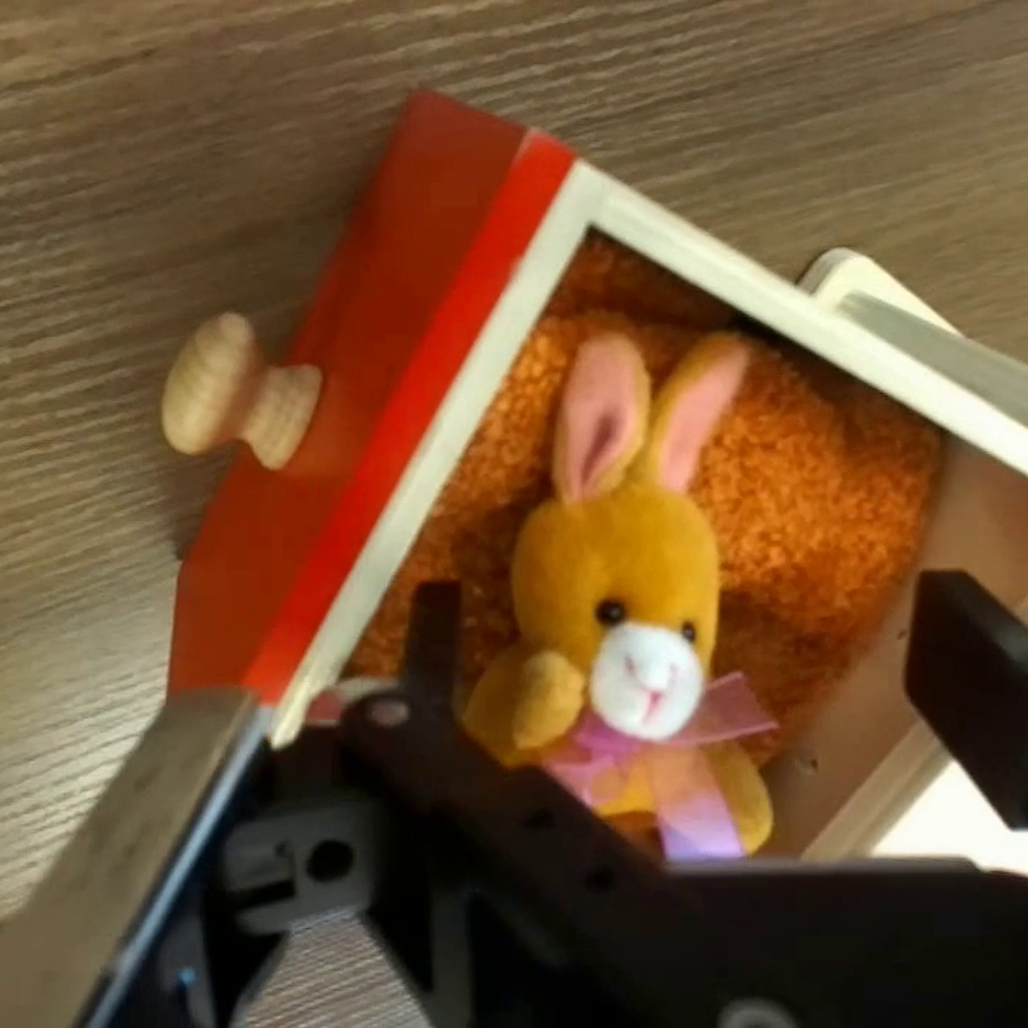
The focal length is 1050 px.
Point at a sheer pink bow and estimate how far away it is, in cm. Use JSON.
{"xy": [601, 754], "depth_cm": 17.1}
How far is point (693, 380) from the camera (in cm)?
18.0
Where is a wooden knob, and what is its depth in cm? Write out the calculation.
Pixel: (233, 397)
Edge pixels: (172, 370), (310, 416)
Apparent size = √((310 - 172)² + (416 - 370)²) = 145 px
Actual size ≈ 2.2 cm
Depth = focal length × actual size / apparent size = 1050 × 2.2 / 145 = 15.9 cm
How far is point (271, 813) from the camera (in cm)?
10.7
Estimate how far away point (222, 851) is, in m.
0.102
